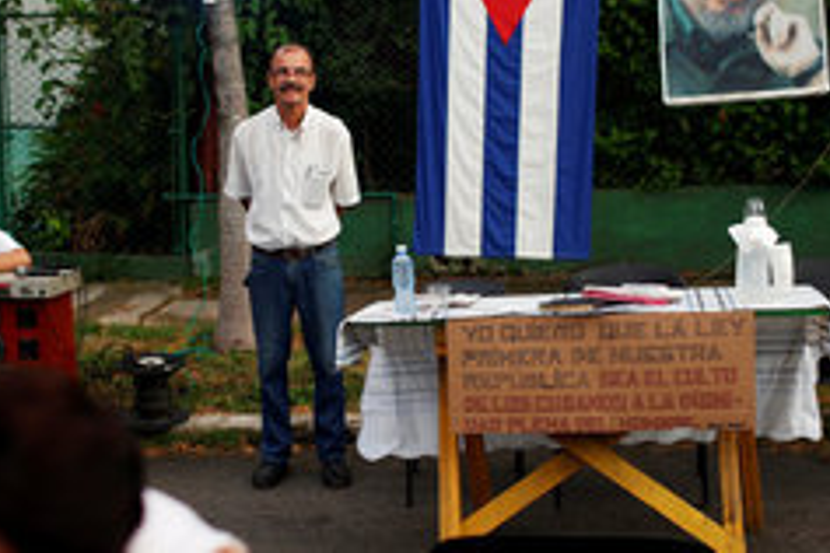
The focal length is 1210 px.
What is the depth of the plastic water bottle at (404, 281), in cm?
485.0
